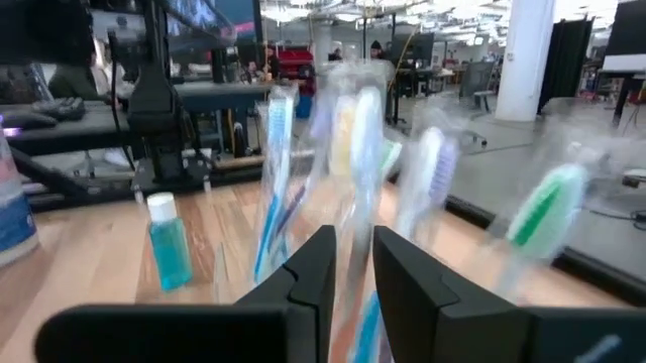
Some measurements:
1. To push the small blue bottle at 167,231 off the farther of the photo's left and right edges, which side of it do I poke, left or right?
left
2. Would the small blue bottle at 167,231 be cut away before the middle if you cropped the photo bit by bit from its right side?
no
